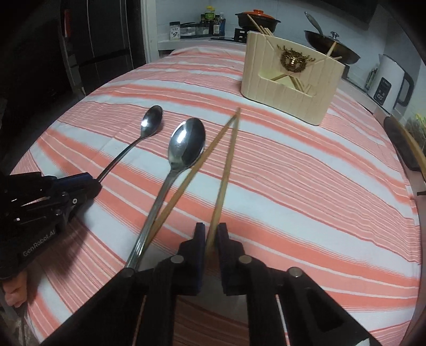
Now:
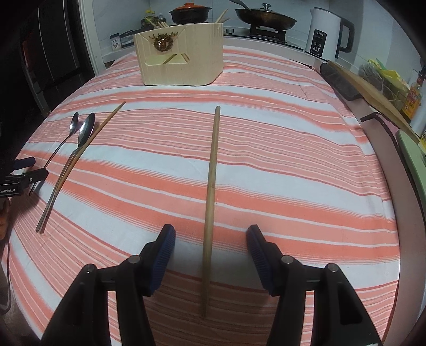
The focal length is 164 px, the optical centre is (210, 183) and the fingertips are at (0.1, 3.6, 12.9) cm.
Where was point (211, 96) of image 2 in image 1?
[332, 146]
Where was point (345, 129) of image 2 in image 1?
[407, 201]
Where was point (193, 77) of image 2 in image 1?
[310, 114]
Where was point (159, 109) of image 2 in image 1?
[292, 149]
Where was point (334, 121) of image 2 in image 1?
[402, 192]
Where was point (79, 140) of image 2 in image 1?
[177, 155]
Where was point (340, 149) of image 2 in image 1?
[405, 222]
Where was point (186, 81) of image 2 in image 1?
[301, 114]
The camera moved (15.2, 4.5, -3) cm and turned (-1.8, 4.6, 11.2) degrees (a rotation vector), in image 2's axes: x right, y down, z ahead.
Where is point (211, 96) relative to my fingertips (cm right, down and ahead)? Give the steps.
Match in image 1: (332, 146)
Lens distortion: too large to triangulate
Depth: about 23.7 cm
Right of the camera: about 0.2 cm
Down from the camera: about -14.1 cm
From the fingertips = (right, down, depth) - fingertips = (0.2, -14.1, 23.7) - (0.1, 3.6, 12.9) = (0.1, -17.7, 10.8) cm
Between the fingers? no
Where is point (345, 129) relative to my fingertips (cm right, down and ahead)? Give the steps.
Match in image 1: (407, 201)
Lens distortion: too large to triangulate
Depth: about 18.9 cm
Right of the camera: about 22.2 cm
Down from the camera: about -9.0 cm
From the fingertips = (right, down, depth) - fingertips = (22.2, -9.0, 18.9) - (0.1, 3.6, 12.9) = (22.1, -12.6, 6.0) cm
Between the fingers? no
